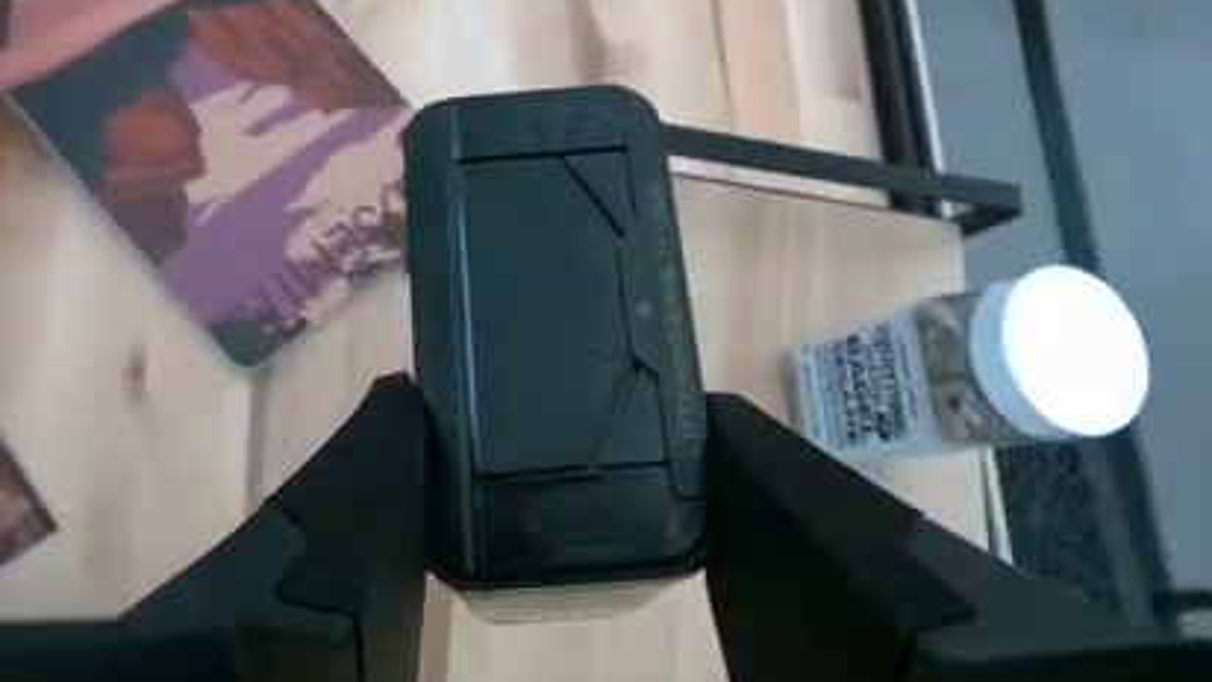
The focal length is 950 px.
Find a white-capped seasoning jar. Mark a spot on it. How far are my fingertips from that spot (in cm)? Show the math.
Where the fingertips would meet: pixel (567, 430), depth ≈ 10.9 cm
White-capped seasoning jar: pixel (1010, 363), depth ≈ 23.8 cm
Ahead = object depth − fingertip depth = 23.8 − 10.9 = 12.9 cm
Right of the fingertips ≈ 12.4 cm
Down from the fingertips ≈ 0.5 cm
Distance = √(ahead² + right² + down²) = √(12.9² + 12.4² + 0.5²) = 17.9 cm
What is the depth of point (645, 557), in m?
0.10
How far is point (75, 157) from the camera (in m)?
0.44
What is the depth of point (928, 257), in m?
0.37
